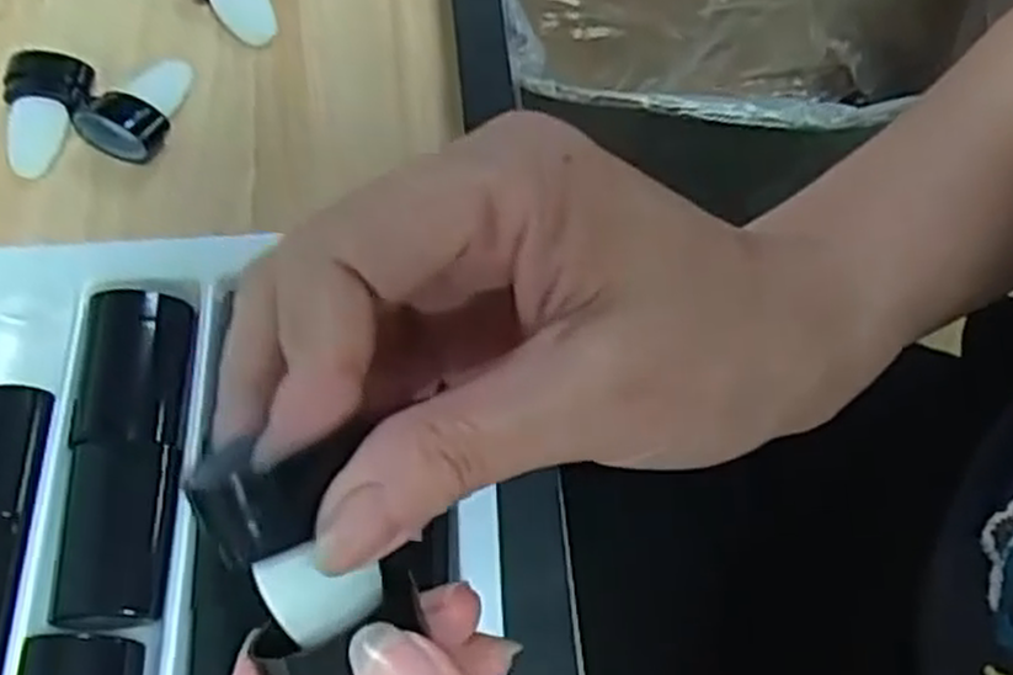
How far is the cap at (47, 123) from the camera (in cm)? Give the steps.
Endpoints: (35, 50), (35, 180)
Physical size ≈ 5.3 cm
Apparent size = 180 − 50 = 130 px
Focal length ≈ 980 px
Depth = focal length × physical size / apparent size = 980 × 5.3 / 130 = 40.0 cm
